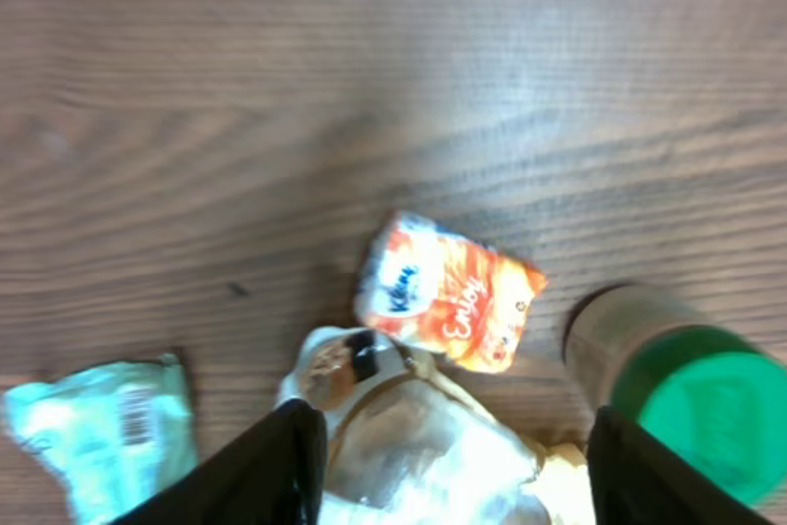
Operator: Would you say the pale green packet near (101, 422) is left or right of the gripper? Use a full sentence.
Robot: The pale green packet near (101, 422) lies to the gripper's left.
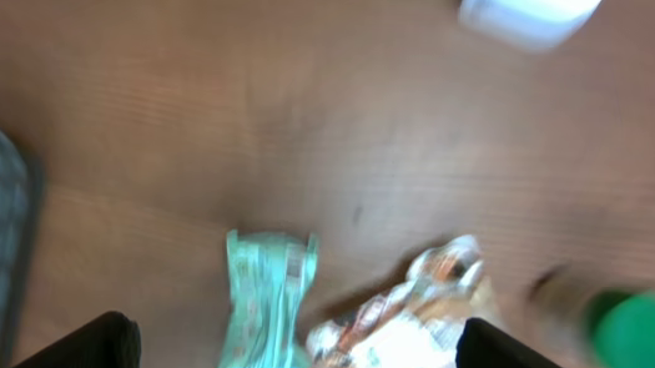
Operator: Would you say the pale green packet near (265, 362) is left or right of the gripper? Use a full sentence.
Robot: The pale green packet near (265, 362) lies to the gripper's left.
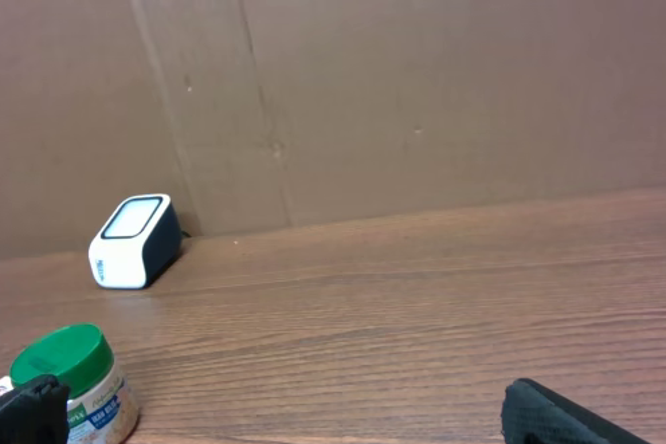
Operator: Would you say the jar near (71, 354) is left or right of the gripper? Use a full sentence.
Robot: The jar near (71, 354) lies to the gripper's left.
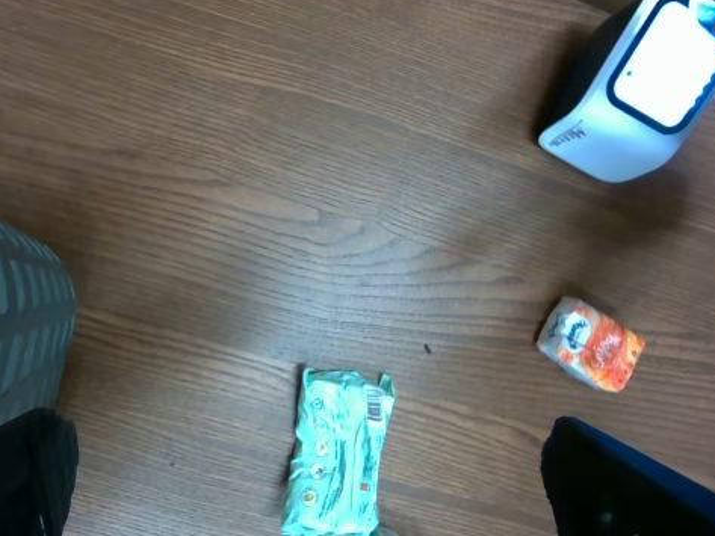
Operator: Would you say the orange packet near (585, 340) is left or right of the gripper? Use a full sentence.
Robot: The orange packet near (585, 340) lies to the gripper's right.
